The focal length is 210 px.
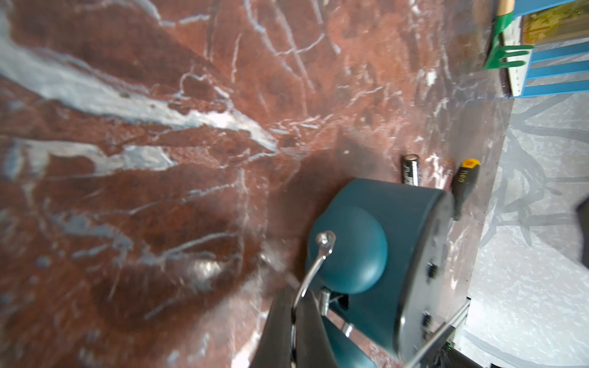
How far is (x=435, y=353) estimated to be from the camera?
14.46 inches

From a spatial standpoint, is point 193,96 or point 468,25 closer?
point 193,96

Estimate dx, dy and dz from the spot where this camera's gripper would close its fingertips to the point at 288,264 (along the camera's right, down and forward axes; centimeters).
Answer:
(-0.3, -0.7, 2.4)

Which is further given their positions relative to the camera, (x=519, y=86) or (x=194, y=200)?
(x=519, y=86)

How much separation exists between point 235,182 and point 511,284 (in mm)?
826

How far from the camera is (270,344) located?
0.064 m

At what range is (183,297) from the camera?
3.32 inches

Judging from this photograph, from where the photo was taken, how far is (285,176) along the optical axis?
4.24 inches

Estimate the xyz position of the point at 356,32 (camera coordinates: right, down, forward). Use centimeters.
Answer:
(3.8, -8.5, 12.4)

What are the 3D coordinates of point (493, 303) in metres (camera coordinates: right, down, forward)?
(0.568, 0.320, 0.584)

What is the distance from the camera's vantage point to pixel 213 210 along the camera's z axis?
0.087m

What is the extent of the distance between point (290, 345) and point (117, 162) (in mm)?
78

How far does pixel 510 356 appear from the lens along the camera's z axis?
1.796ft

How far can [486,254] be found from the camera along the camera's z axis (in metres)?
0.609

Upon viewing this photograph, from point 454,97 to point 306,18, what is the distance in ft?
0.805

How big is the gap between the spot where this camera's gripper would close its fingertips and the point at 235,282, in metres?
0.029

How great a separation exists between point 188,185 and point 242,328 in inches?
2.96

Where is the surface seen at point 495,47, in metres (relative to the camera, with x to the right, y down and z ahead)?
(0.311, -0.195, 0.317)

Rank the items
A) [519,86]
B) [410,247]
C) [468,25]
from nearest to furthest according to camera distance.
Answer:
[410,247] < [468,25] < [519,86]

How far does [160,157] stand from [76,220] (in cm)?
2.8

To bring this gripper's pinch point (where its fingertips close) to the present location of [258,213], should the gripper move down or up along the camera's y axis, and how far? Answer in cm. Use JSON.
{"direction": "up", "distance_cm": 3.7}

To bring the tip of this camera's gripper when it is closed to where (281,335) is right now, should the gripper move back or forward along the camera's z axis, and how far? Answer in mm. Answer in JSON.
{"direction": "back", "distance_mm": 28}

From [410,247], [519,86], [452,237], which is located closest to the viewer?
[410,247]

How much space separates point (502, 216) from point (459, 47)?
1.953ft

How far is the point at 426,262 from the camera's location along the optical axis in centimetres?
9.7

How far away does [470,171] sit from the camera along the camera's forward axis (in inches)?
11.34

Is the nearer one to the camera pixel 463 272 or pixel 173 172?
pixel 173 172
